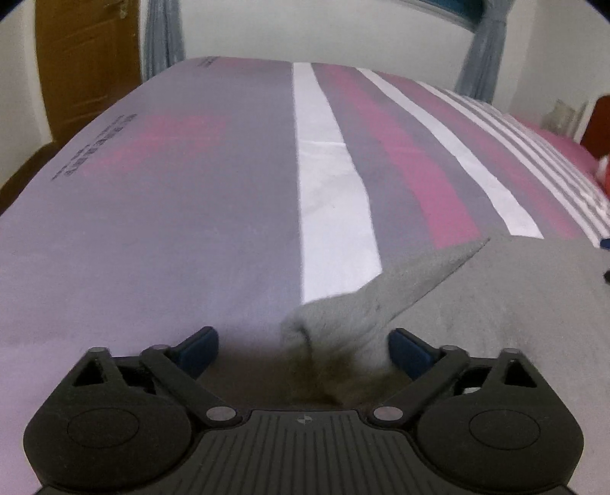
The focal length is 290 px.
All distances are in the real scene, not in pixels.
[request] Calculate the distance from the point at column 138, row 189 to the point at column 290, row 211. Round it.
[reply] roughly 12 centimeters
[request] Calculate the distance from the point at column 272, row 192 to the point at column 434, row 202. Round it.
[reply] roughly 13 centimeters
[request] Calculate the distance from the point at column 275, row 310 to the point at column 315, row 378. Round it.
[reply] roughly 4 centimeters
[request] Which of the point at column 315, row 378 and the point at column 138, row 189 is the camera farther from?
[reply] the point at column 138, row 189
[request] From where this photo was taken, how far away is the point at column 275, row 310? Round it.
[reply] The depth is 14 centimeters.
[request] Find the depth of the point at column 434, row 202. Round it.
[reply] I'd say 21 centimeters.
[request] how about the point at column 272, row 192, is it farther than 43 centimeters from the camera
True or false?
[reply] false
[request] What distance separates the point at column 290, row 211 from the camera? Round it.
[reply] Somewhere near 18 centimeters.
